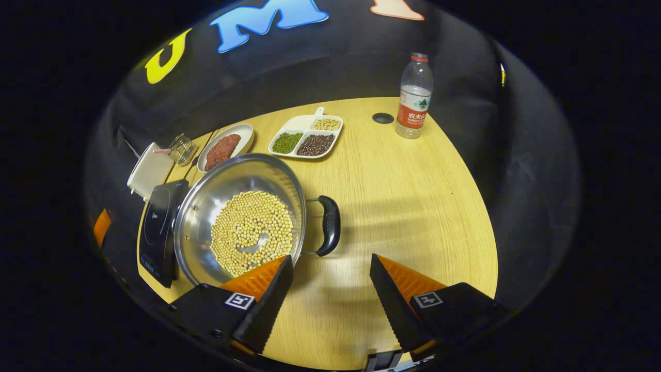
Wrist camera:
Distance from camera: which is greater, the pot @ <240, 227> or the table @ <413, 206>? The pot.
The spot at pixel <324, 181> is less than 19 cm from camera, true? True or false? False.
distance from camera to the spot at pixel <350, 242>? ~21.9 cm.
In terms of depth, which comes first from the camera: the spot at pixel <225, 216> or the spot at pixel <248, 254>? The spot at pixel <248, 254>.
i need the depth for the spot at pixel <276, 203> ~27.9 cm.
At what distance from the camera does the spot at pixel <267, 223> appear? ~26.0 cm.
